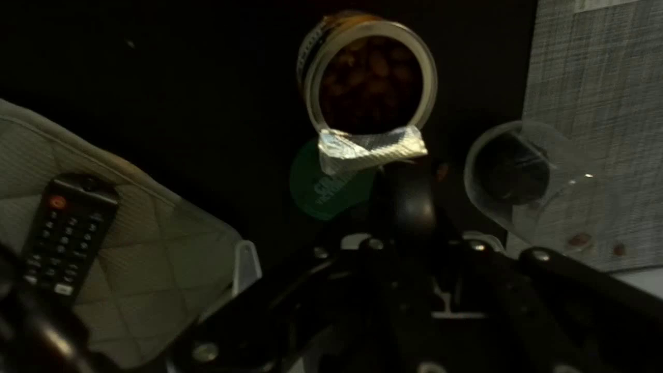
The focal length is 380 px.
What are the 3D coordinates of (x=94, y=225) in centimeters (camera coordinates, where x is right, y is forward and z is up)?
(-17.9, 28.3, -2.8)

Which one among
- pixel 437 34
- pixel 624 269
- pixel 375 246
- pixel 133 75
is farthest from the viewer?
pixel 624 269

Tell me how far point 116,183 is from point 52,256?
0.071 m

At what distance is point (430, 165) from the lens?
35.0 centimetres

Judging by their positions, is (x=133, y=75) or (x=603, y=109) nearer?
(x=133, y=75)

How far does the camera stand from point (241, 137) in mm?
300

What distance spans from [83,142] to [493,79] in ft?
1.053

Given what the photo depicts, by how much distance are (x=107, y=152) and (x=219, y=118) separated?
8.5 centimetres

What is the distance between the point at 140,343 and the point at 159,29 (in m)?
0.296

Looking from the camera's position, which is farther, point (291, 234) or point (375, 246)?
point (291, 234)

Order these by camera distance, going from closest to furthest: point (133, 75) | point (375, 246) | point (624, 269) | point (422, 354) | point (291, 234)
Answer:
point (422, 354), point (375, 246), point (133, 75), point (291, 234), point (624, 269)

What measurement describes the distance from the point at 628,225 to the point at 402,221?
44.2cm

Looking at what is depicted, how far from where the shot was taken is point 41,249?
280 millimetres

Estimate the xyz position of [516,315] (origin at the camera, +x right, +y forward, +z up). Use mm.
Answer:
(42, 87, -29)

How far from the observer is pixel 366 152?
23.6cm

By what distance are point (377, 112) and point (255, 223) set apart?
0.153 meters

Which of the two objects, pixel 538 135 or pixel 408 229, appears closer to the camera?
pixel 408 229

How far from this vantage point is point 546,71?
325 mm

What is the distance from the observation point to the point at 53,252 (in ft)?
0.926

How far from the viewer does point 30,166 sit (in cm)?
26.8

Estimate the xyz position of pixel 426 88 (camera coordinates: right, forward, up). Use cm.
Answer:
(5.9, 24.4, 6.4)

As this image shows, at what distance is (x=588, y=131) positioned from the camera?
367 mm

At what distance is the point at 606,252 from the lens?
0.463 meters
